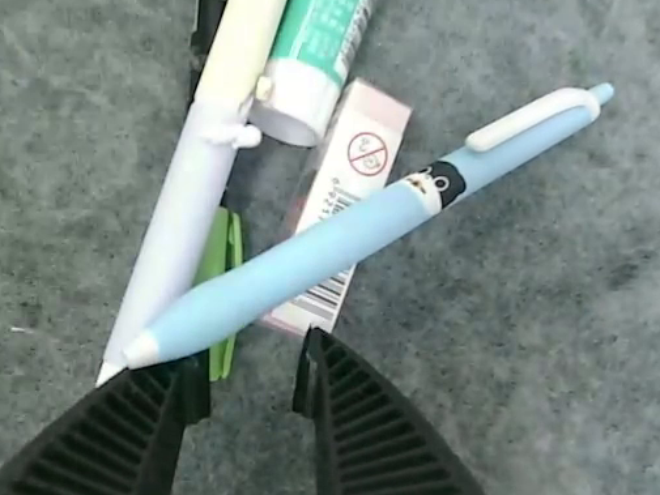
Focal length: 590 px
The eraser @ column 363, row 137 and the white pen @ column 194, row 190: distance?
A: 0.040 meters
B: 0.026 meters
=> A
Looking at the blue pen @ column 375, row 222, how wide is it?
=> 0.011 meters.
Find the real distance, not the image one, between the glue @ column 331, row 20 and the blue pen @ column 375, row 222.
A: 0.045 meters
B: 0.090 meters
=> A
